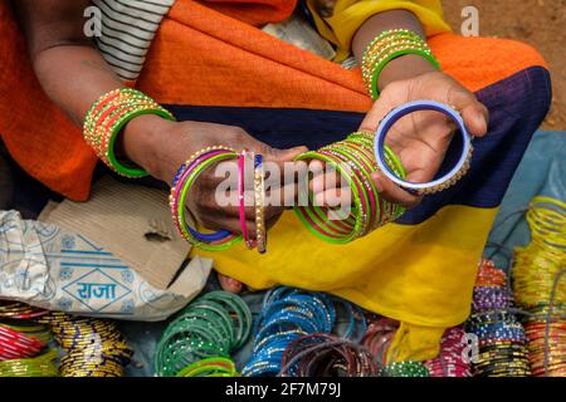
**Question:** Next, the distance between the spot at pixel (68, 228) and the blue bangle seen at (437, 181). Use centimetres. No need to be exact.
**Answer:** ~44 cm

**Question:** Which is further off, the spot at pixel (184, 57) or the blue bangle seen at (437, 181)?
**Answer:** the spot at pixel (184, 57)

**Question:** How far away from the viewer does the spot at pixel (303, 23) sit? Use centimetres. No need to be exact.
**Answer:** ~100 cm

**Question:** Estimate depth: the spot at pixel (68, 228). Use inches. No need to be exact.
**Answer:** ~41 in

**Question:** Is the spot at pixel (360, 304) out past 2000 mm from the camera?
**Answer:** no

